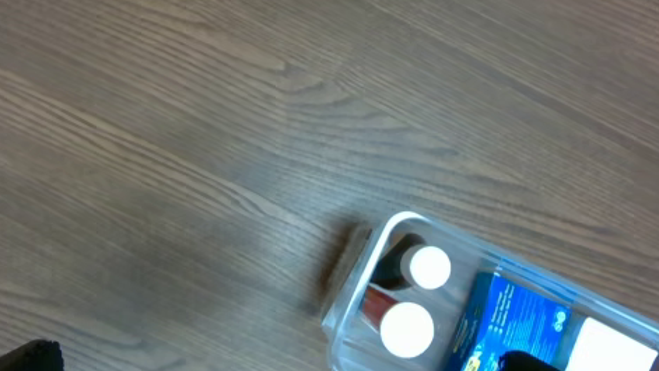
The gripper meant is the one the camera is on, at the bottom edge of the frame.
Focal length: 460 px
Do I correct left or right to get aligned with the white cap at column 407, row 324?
Right
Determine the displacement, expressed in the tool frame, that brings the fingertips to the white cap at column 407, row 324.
8.2 centimeters to the right, 11.8 centimeters down, 15.2 centimeters forward
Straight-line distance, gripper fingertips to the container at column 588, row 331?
41.5 centimeters
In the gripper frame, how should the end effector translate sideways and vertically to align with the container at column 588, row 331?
27.4 centimeters to the right, 20.1 centimeters down
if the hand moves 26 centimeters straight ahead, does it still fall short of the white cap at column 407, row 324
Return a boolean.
False
